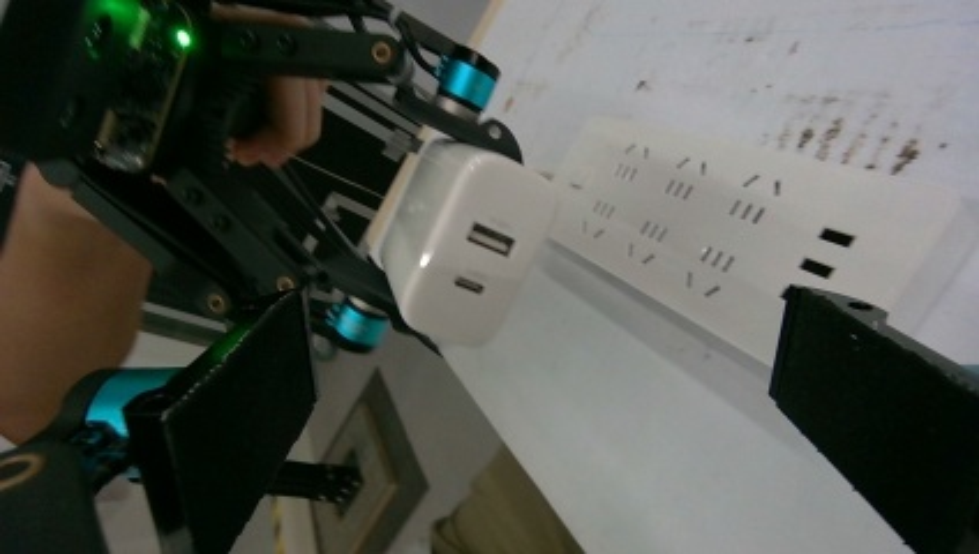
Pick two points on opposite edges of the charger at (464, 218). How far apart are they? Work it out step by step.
Actual size ≈ 4.5 cm
Opposite edges: (411, 324), (497, 155)
Size in the image = sqrt((497 - 411)^2 + (324 - 155)^2) = 190 px
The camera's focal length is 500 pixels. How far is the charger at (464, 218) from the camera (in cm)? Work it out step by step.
Depth = focal length * actual size / size in the image = 500 * 4.5 / 190 = 11.8 cm
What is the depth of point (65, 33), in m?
0.12
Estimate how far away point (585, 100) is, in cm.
39.8
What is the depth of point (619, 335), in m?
0.29
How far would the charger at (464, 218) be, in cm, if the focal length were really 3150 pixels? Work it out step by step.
Depth = focal length * actual size / size in the image = 3150 * 4.5 / 190 = 74.6 cm
